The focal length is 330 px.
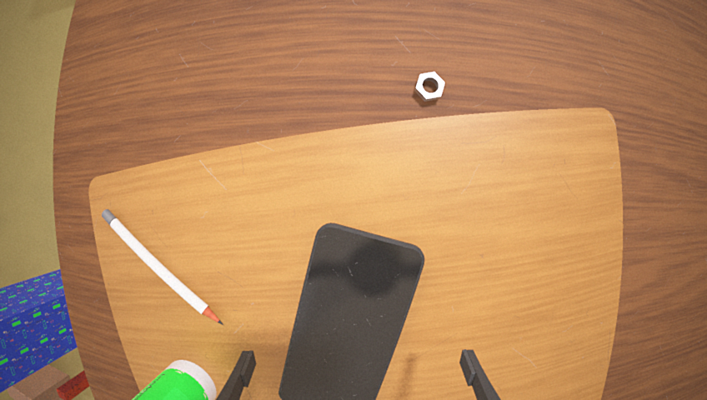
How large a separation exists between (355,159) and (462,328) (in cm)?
13.7

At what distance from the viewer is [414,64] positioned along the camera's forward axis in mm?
202

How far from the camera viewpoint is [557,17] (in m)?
0.190

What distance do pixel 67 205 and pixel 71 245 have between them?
0.038 metres

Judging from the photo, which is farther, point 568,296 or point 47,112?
point 47,112

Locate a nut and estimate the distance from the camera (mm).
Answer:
(435, 81), 196 mm

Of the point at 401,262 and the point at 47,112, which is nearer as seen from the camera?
the point at 401,262

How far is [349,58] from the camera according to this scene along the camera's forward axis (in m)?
0.204

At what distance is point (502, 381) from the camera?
21.2 cm

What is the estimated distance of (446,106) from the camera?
202mm

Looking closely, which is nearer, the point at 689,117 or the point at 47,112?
the point at 689,117

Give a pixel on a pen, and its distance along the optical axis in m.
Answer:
(158, 267), 0.216 m

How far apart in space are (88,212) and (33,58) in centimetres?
205.1

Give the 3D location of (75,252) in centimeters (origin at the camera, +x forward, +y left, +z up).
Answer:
(23.2, 26.0, -4.9)

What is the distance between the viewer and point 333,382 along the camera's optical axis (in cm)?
21.2

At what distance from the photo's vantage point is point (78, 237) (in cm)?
23.0

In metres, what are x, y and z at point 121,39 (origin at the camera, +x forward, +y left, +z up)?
(0.214, 0.200, 0.138)

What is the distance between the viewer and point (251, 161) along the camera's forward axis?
21.3cm

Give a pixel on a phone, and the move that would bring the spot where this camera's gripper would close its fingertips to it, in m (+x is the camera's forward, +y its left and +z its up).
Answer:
[349, 314], offset (0.067, 0.004, 0.000)

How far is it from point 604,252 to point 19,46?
269.7 centimetres
